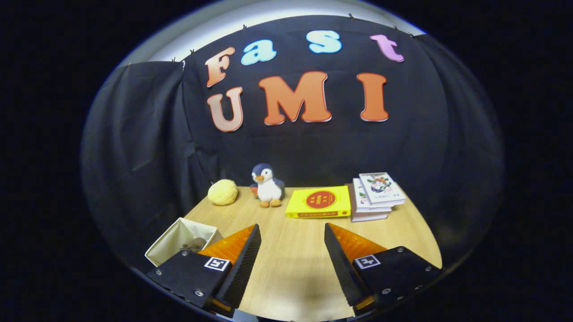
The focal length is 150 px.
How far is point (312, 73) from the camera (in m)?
0.578
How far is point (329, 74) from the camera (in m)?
0.560
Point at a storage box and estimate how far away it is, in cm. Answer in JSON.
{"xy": [186, 229], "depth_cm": 38.7}
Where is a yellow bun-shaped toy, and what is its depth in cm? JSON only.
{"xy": [224, 190], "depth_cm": 67.4}
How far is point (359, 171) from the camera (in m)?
0.738
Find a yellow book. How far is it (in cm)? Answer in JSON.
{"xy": [321, 202], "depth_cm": 55.9}
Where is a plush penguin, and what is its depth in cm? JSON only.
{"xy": [267, 189], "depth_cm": 66.1}
